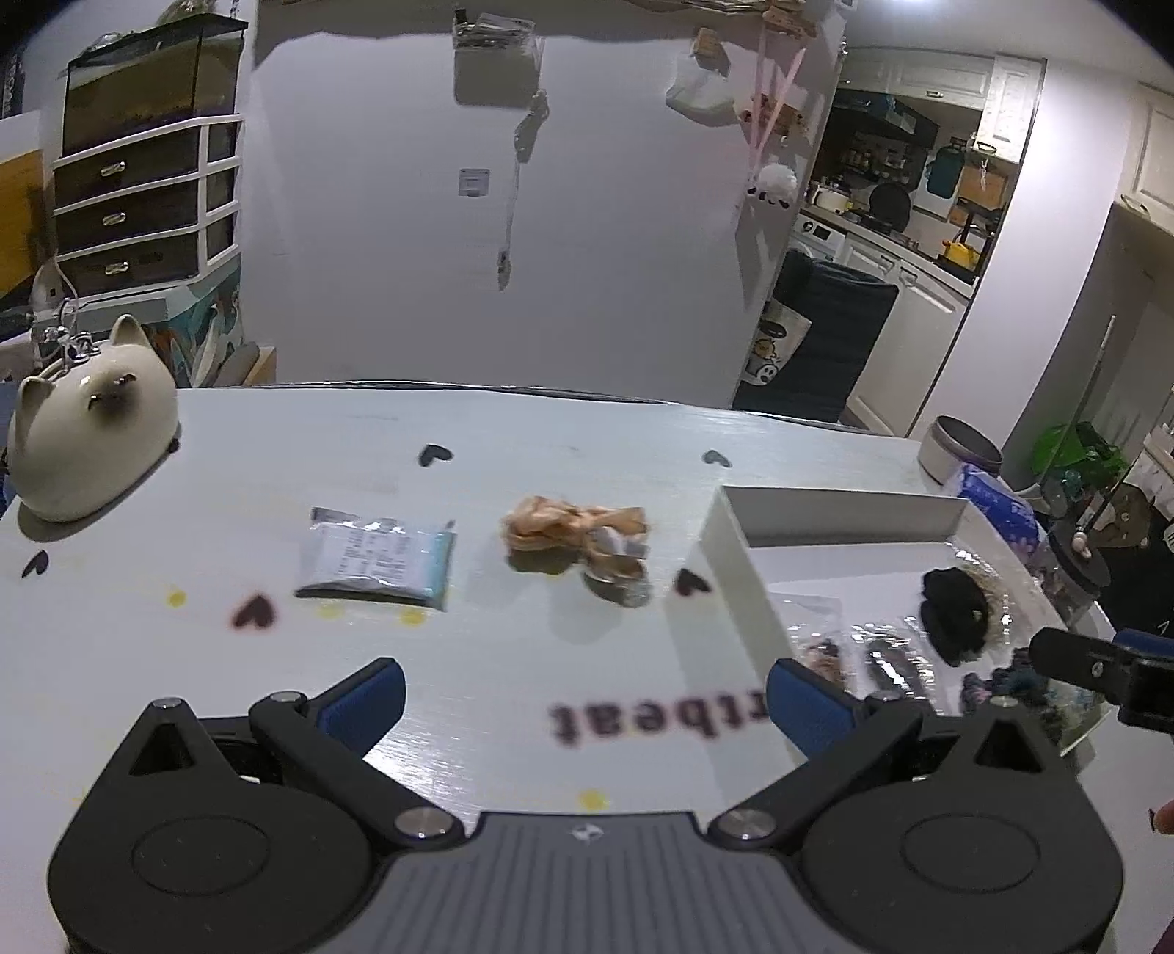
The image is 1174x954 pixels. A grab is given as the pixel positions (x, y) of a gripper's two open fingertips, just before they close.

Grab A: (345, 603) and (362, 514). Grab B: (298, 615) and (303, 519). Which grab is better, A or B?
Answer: A

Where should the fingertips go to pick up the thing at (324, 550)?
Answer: [[353, 604], [380, 513]]

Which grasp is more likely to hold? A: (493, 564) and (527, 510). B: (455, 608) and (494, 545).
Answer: A

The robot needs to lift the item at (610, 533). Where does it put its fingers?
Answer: [[558, 580], [598, 503]]

